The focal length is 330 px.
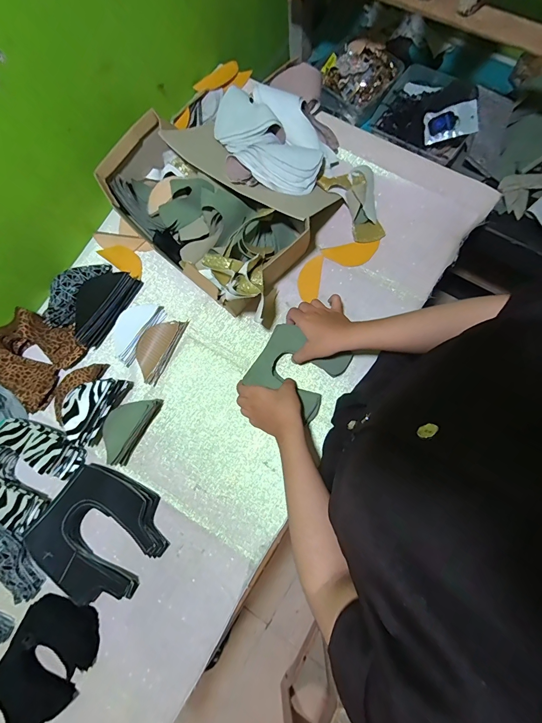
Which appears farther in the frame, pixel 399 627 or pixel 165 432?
pixel 165 432

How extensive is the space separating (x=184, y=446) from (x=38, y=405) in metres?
0.27

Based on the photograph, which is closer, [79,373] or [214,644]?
[214,644]

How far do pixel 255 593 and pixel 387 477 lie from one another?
3.823 feet

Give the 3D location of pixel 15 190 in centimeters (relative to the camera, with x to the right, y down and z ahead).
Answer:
(-38.7, -25.9, 50.4)

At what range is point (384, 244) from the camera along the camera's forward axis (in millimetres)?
605

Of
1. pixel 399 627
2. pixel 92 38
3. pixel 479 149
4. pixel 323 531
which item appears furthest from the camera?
pixel 479 149

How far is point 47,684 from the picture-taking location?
0.50m

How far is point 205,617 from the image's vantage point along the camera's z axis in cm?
51.6

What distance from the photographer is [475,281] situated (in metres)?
1.11

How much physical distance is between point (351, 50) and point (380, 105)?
6.52 inches

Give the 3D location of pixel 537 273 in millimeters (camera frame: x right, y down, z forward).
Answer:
(590, -194, 737)

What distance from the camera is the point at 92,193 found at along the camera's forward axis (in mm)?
609

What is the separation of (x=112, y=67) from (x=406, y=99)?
1.995 feet

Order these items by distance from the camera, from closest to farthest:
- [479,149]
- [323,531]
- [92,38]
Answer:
[323,531] < [92,38] < [479,149]

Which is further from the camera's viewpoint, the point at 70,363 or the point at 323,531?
the point at 70,363

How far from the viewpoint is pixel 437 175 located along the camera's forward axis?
0.60 metres

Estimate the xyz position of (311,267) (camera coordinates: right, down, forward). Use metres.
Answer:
(0.074, -0.173, 0.611)

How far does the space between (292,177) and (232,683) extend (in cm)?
150.0

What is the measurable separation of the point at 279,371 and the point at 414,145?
1.845 ft

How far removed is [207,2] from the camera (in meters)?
0.61

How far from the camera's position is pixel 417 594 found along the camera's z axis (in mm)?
186

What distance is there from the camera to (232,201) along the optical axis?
595mm
